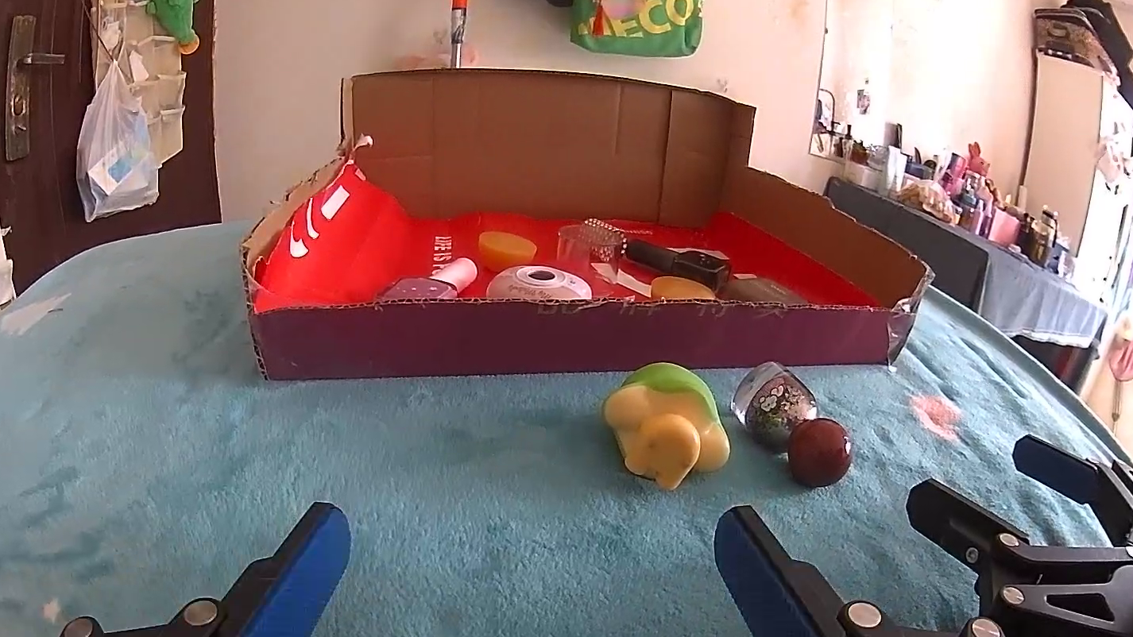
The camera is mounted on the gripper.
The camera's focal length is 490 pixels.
width (the green toy at x=663, y=415): 3.6 cm
nearest pick (the green toy at x=663, y=415, the cardboard box): the green toy
real distance the cardboard box at x=553, y=145 to the green toy at x=663, y=415: 32.6 cm
